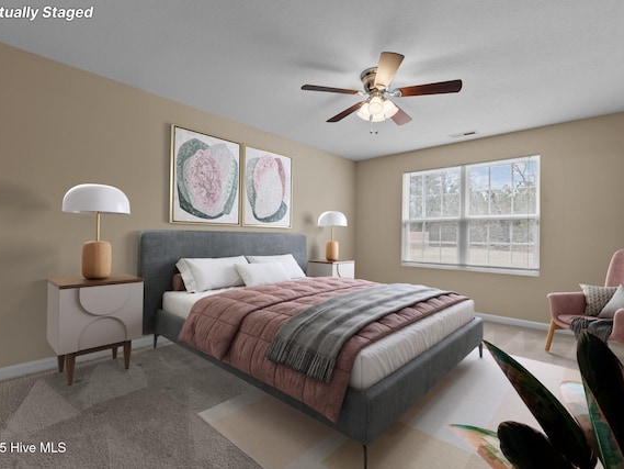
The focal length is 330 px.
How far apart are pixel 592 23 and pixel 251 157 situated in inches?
133

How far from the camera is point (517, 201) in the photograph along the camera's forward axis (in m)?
4.27

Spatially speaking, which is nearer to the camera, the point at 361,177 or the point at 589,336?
the point at 589,336

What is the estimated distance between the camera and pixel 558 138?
389cm

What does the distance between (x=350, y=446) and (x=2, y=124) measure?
133 inches

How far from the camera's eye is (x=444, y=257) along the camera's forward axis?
16.2 feet

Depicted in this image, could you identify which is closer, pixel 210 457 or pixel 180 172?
pixel 210 457

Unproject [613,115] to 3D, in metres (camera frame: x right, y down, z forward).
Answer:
(3.33, -1.31, 3.55)

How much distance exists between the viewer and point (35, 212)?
2.70 meters

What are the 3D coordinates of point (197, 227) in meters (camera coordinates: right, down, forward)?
(-1.30, -0.07, 3.75)

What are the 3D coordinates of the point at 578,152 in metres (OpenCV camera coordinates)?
(3.12, -0.96, 3.77)

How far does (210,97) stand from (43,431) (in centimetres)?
299

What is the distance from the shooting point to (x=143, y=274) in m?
3.24

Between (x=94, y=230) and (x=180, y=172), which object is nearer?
(x=94, y=230)

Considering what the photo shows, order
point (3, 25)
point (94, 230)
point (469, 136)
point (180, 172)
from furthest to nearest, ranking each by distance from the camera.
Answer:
point (469, 136) → point (180, 172) → point (94, 230) → point (3, 25)

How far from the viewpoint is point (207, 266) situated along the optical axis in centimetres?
337

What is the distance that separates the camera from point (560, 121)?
3.80 metres

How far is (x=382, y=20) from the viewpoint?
213 centimetres

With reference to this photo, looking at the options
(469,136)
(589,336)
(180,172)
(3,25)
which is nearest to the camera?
(589,336)

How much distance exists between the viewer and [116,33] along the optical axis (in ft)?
7.79

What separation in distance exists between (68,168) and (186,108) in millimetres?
1337

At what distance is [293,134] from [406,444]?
380cm

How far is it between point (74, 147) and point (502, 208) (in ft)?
16.2
